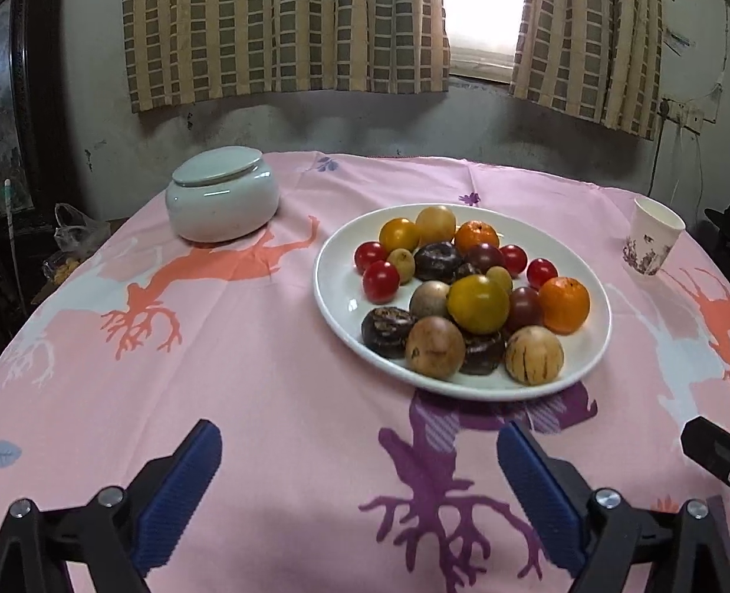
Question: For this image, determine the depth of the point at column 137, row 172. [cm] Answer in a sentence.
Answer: From where the picture was taken, the point at column 137, row 172 is about 103.2 cm away.

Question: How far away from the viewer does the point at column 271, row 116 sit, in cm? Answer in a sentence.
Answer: From the look of it, the point at column 271, row 116 is 94.2 cm from the camera.

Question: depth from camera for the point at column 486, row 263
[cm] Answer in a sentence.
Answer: The camera is separated from the point at column 486, row 263 by 29.4 cm.

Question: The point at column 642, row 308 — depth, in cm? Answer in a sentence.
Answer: The point at column 642, row 308 has a depth from the camera of 30.2 cm.

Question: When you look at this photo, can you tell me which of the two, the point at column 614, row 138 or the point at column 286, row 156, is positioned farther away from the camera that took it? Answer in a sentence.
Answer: From the camera's viewpoint, the farther of the point at column 614, row 138 and the point at column 286, row 156 is the point at column 614, row 138.

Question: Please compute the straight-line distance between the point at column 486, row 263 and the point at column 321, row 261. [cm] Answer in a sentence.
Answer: The actual distance between the point at column 486, row 263 and the point at column 321, row 261 is close to 13.8 cm.

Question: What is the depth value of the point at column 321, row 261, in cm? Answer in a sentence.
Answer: The scene depth at the point at column 321, row 261 is 29.7 cm.

